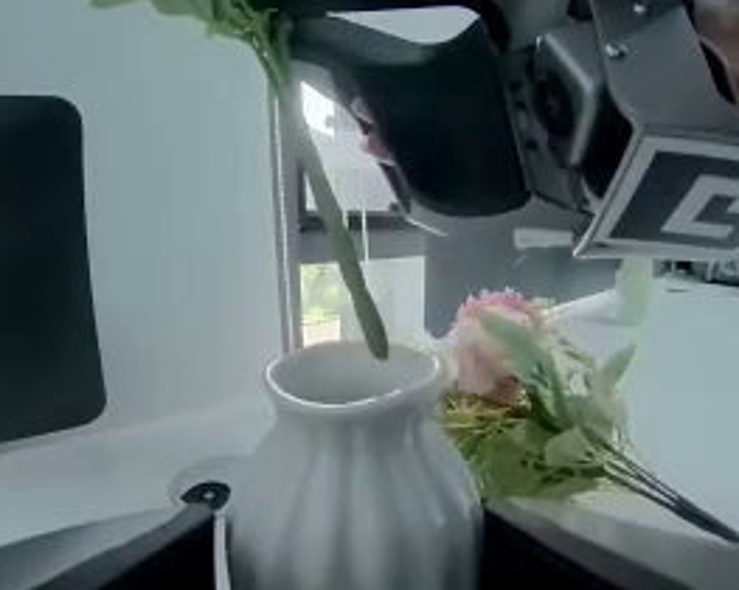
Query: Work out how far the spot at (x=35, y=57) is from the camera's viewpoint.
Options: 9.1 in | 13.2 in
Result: 13.2 in
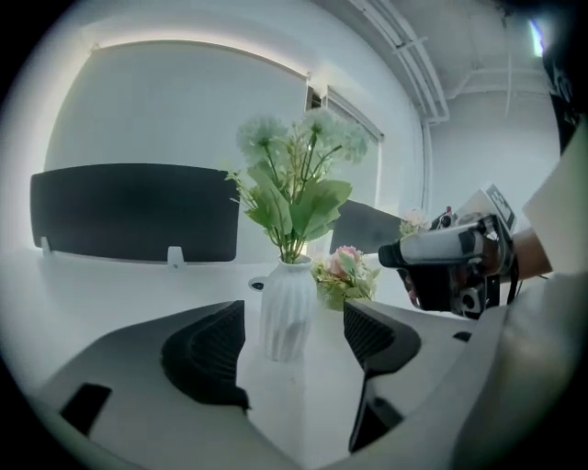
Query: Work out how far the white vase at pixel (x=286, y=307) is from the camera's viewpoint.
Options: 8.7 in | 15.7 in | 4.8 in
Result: 4.8 in
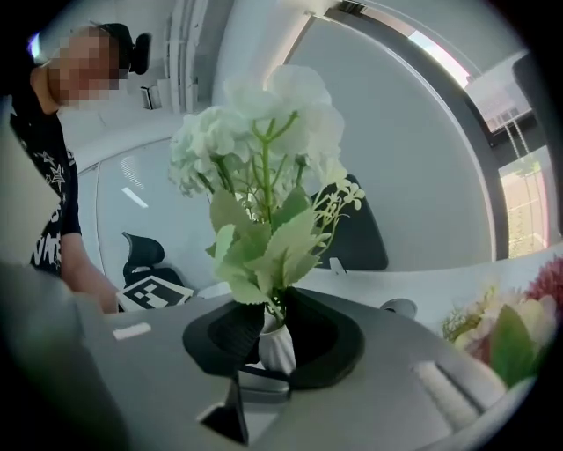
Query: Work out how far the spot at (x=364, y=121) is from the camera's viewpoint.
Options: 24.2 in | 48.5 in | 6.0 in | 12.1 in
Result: 12.1 in
